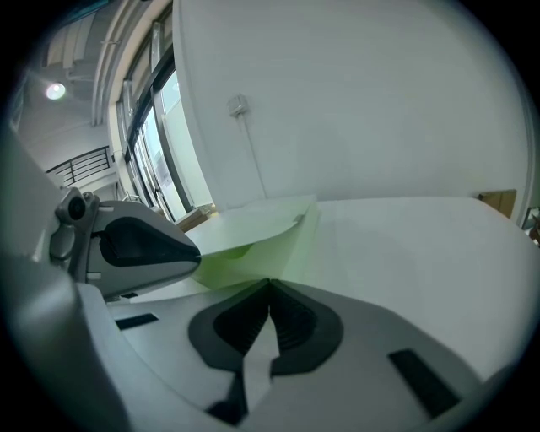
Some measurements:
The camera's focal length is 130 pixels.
Which one is farther, camera-wise: point [224, 200] or point [326, 154]?
=> Looks like point [224, 200].
From where this photo was taken, how far away is point [348, 204]?
=> Around 37.2 centimetres.
distance from camera to point [185, 229]?
=> About 70.3 centimetres.
Estimate how far from the lens point [277, 175] is.
=> Somewhere near 55.2 centimetres.
Judge whether point [194, 197] lies more than 70 centimetres away from the camera. Return a boolean.
=> True
depth of point [317, 280]
=> 18.2 centimetres.
distance from point [348, 204] to point [194, 197]?
=> It comes to 164.5 centimetres.
